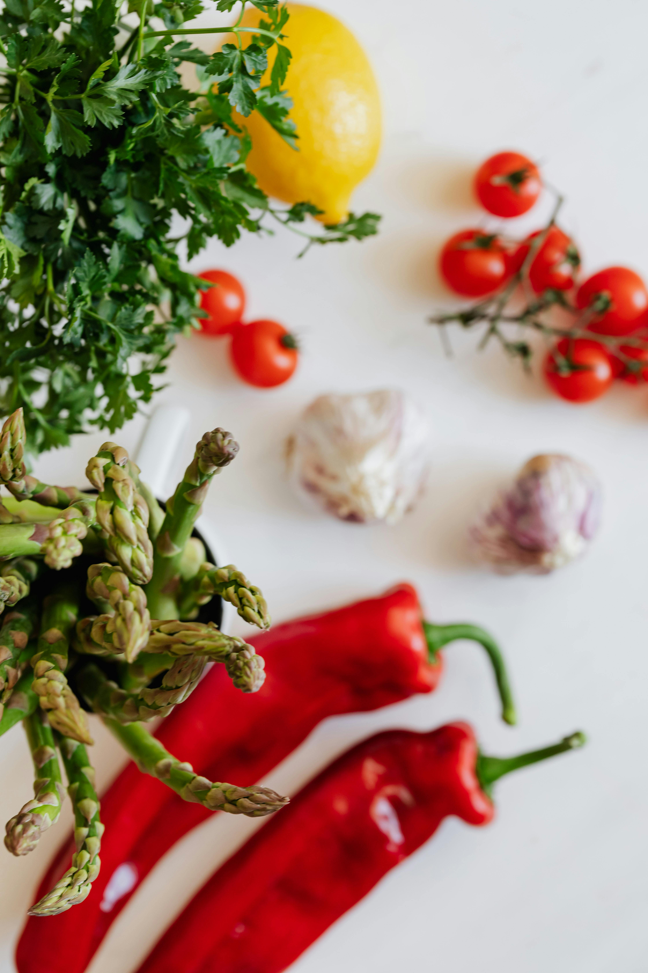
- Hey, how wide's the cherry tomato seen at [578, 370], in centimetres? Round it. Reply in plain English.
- The breadth of the cherry tomato seen at [578, 370] is about 3 centimeters.
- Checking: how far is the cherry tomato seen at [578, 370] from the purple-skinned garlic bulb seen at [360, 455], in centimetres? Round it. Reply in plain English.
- Straight-line distance, the cherry tomato seen at [578, 370] to the purple-skinned garlic bulb seen at [360, 455]: 10 centimeters.
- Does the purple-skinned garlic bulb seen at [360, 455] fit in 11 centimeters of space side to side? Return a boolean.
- True
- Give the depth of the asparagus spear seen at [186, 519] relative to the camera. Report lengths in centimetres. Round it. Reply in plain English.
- The estimated depth of the asparagus spear seen at [186, 519] from the camera is 32 centimeters.
